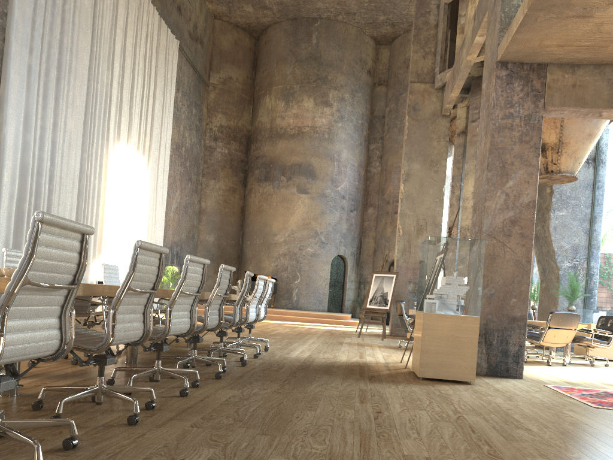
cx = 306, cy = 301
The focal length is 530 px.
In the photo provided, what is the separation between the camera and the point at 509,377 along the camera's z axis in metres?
6.42

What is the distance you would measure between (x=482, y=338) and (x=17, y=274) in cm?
558

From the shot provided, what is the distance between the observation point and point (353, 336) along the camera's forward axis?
12.2 meters

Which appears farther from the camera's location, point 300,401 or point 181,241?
point 181,241

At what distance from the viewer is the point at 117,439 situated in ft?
8.57

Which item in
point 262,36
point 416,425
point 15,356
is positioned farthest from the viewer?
point 262,36

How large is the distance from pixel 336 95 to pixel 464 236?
34.3 ft

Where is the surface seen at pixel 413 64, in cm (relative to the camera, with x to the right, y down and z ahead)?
(274, -608, 1351)

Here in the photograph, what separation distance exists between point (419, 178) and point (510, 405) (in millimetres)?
9816

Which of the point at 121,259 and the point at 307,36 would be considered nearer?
the point at 121,259

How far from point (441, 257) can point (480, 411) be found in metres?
55.3

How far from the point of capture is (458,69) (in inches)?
442

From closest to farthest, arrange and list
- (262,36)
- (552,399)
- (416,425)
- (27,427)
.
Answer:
1. (27,427)
2. (416,425)
3. (552,399)
4. (262,36)

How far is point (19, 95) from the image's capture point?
374 inches

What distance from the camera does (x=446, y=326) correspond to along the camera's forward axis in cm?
560

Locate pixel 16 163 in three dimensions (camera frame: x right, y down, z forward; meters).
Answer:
(-5.24, -2.49, 9.51)

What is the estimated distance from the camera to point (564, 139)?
10.4 m

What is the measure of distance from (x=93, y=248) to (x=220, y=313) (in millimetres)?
8676

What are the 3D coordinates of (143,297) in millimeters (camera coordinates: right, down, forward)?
(-990, -23, 3205)

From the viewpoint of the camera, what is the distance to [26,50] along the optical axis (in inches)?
377

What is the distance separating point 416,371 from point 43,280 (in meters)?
4.43

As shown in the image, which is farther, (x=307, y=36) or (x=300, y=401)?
(x=307, y=36)

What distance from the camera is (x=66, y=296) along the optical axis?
2381mm
